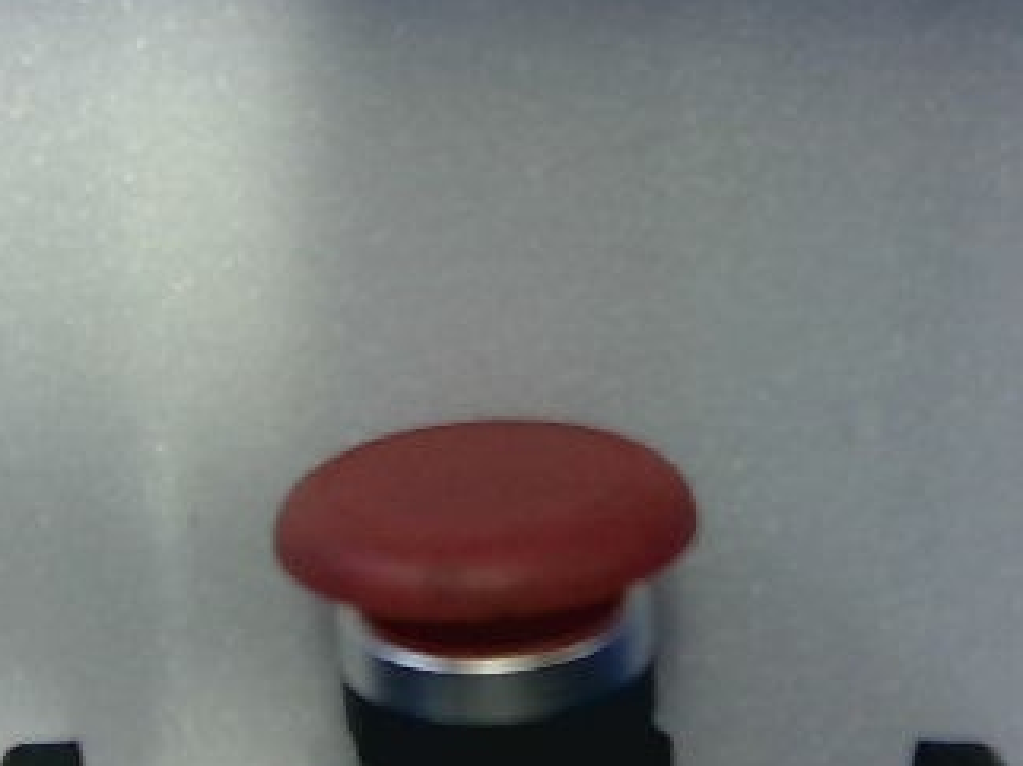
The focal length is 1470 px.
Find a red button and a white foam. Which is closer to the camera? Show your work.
Red button: pixel (471, 535), depth ≈ 12.3 cm
White foam: pixel (14, 255), depth ≈ 15.3 cm
Compare the depths: 12.3 < 15.3
Answer: red button
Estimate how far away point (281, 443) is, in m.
0.156
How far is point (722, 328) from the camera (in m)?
0.155
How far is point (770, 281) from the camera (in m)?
0.154
